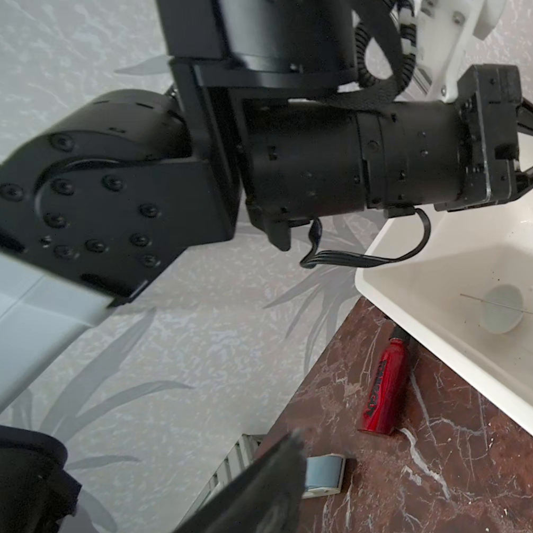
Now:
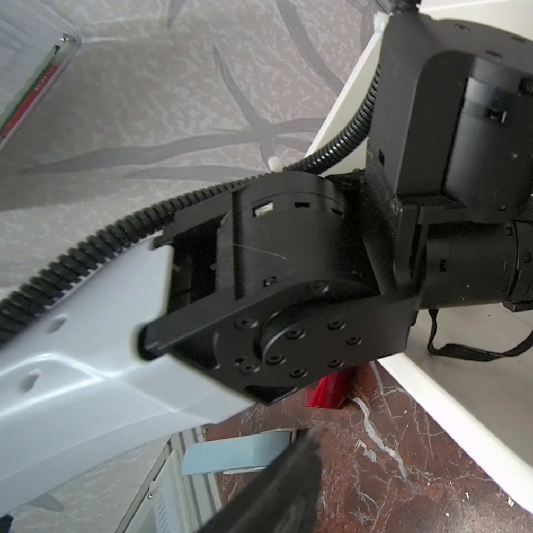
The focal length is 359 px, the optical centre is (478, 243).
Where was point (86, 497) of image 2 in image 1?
[138, 520]
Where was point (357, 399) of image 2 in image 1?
[404, 430]
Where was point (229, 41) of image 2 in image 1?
hidden
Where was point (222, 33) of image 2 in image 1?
hidden
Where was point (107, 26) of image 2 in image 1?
hidden
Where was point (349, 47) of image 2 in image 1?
hidden
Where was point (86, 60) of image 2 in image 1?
hidden
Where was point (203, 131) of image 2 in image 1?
hidden
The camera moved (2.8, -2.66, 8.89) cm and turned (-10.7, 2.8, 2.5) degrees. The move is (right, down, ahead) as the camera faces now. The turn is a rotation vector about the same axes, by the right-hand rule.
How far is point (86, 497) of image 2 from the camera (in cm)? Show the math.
Same point in image 1: (138, 520)
Lens distortion: small, but non-square pixels can throw off triangulation
Depth by eye ≈ 56.3 cm
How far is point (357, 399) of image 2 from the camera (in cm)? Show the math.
Same point in image 1: (404, 430)
Lens distortion: small, but non-square pixels can throw off triangulation
Depth by eye ≈ 42.2 cm
